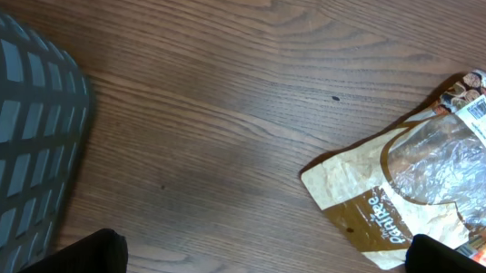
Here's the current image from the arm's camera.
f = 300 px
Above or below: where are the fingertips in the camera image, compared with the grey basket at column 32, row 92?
Below.

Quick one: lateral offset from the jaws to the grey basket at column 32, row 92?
Left: 14.3 cm.

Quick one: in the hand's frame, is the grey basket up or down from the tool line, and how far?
Up: 2.1 cm.

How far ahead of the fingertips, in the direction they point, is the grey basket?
~10.4 cm.

